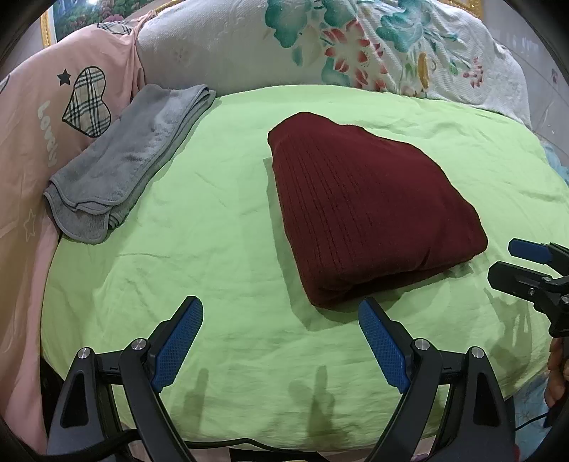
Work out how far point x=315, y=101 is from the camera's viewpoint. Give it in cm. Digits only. 43.9
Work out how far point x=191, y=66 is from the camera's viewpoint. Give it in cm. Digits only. 43.5
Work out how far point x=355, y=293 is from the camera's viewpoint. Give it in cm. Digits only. 18.5
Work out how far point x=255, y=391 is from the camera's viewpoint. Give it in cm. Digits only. 14.9
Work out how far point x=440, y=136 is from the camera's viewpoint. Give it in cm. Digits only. 35.3
